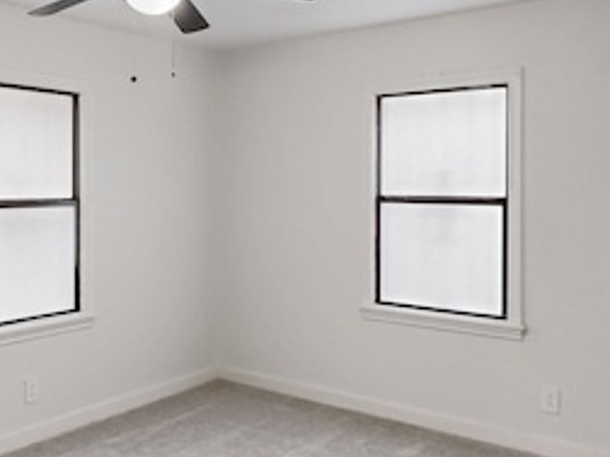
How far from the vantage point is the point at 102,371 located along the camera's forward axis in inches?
181

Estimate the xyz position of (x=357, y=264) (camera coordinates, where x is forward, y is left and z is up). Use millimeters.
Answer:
(4919, -314, -231)

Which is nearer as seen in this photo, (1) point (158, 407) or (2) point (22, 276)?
(2) point (22, 276)

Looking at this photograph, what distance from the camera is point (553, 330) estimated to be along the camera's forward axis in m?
4.27

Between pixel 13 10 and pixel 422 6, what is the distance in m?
2.35

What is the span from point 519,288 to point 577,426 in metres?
0.78

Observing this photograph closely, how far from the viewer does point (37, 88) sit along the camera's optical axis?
4.04m

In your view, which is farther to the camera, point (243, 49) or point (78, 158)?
point (243, 49)

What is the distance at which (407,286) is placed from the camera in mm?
4795

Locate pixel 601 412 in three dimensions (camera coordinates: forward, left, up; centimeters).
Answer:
(417, -152, -96)

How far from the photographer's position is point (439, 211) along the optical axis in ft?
15.2

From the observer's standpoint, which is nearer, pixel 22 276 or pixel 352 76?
pixel 22 276

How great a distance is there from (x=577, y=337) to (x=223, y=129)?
2.76m

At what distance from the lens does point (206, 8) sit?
4046 millimetres

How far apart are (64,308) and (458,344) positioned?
242 cm

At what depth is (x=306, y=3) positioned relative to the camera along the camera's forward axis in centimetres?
400

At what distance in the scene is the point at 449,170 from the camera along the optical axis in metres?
4.61

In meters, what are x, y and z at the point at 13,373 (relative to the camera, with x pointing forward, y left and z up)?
(3.98, 1.69, -0.84)

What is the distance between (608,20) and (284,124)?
6.90ft

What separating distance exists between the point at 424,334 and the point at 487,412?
1.82 feet

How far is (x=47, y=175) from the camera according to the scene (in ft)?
13.8
